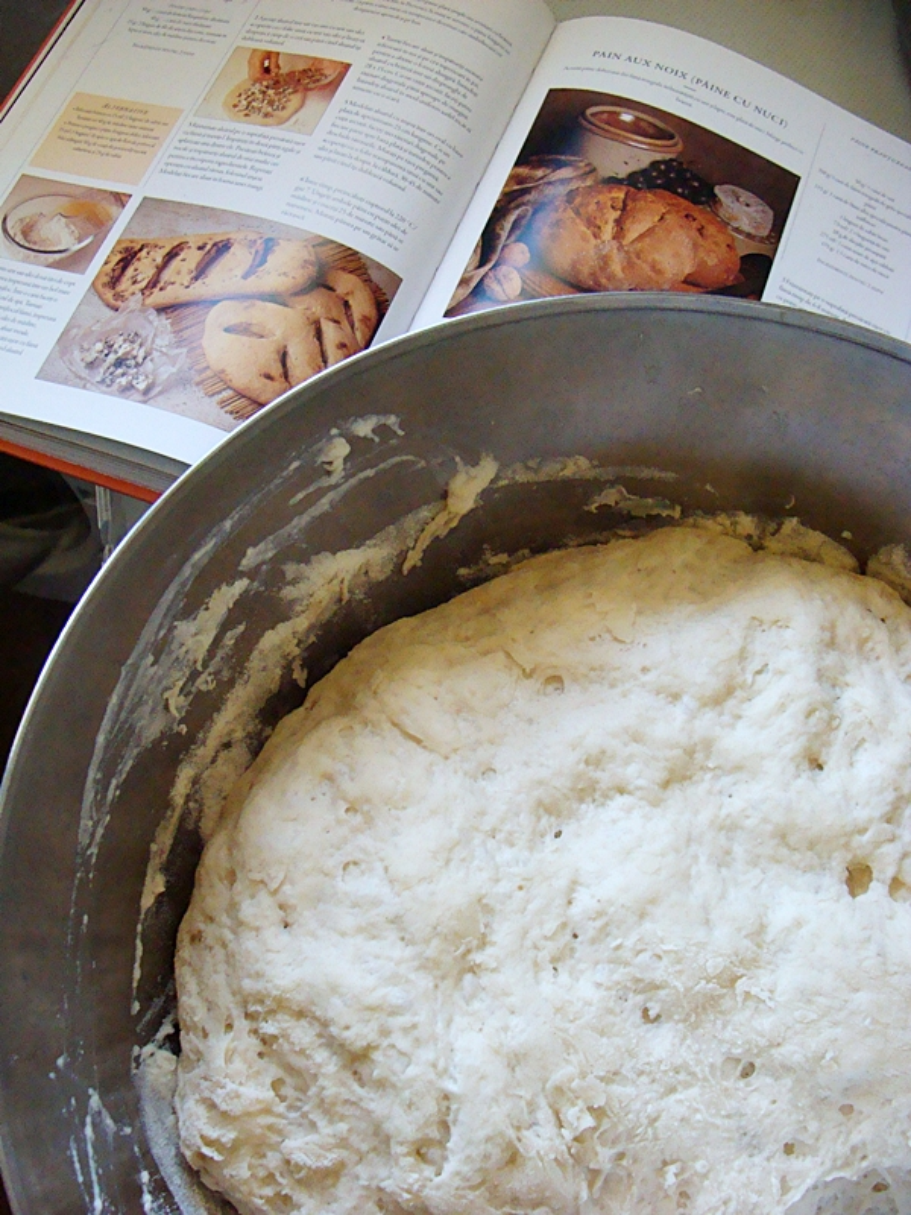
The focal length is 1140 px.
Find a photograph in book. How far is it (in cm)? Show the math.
Location: (217, 313)
Edges: (59, 337), (397, 286)
Size in pixels = √((397 - 59)² + (337 - 286)²) = 342 px
True size ≈ 12.3 cm
Distance from the camera = focal length × true size / size in pixels = 1140 × 12.3 / 342 = 41.0 cm
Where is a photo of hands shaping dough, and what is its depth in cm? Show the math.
Location: (274, 90)
Edges: (205, 96), (340, 82)
Size in pixels = √((340 - 205)² + (96 - 82)²) = 136 px
True size ≈ 5.3 cm
Distance from the camera = focal length × true size / size in pixels = 1140 × 5.3 / 136 = 44.4 cm
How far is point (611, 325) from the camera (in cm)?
35.7
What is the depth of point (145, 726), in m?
0.359
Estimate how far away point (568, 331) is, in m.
0.357
